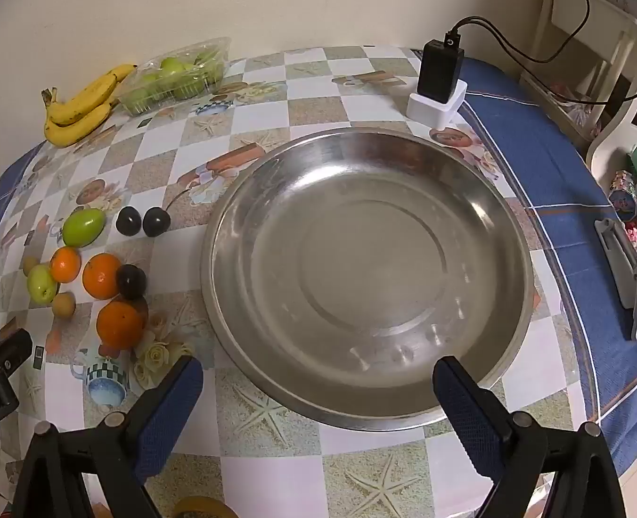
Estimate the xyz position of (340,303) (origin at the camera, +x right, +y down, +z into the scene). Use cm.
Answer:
(1.5, 3.1, 19.7)

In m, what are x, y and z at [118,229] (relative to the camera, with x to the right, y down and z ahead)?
(-0.189, -0.031, 0.226)

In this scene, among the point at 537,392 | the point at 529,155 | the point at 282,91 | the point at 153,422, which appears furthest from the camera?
the point at 282,91

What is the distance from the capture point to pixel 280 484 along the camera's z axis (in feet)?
0.451

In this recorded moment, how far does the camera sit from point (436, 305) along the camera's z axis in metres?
0.192

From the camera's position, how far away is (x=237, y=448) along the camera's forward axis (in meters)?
0.150

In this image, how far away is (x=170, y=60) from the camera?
364mm

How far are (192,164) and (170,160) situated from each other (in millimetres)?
35

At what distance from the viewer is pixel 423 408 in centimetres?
13.4

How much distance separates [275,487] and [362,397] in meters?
0.081

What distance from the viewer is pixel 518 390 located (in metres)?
0.156

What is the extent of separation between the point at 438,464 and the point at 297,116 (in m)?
0.354

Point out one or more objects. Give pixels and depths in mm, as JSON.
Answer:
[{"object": "metal plate", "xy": [364, 256], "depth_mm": 214}]

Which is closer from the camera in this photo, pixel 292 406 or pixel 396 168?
pixel 292 406

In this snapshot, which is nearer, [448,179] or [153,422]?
[153,422]

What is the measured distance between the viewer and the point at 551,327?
17.4cm

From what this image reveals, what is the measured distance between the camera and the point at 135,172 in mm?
283

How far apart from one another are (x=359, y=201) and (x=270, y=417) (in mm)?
179
